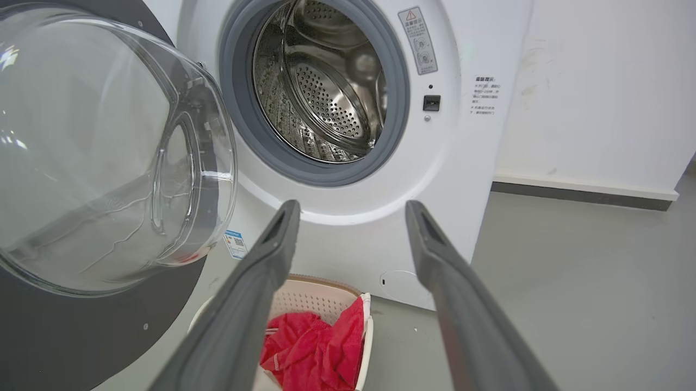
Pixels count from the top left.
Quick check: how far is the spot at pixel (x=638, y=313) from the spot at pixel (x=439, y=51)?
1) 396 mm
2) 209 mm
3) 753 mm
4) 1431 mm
3
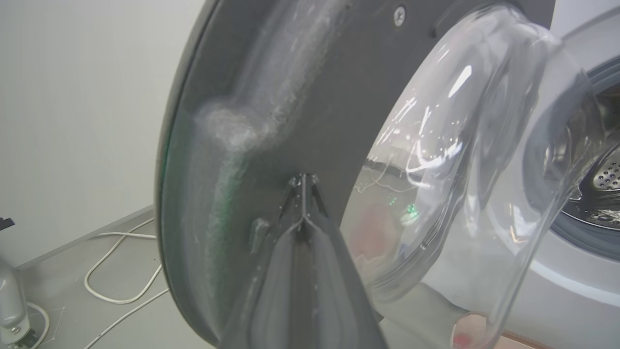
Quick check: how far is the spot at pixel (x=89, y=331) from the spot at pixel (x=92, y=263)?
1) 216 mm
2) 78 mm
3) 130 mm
1
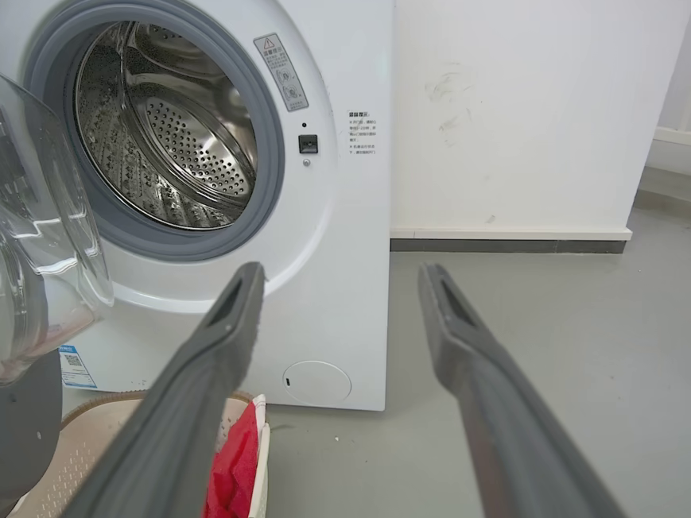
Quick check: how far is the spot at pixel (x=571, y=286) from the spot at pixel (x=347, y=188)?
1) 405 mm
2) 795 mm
2
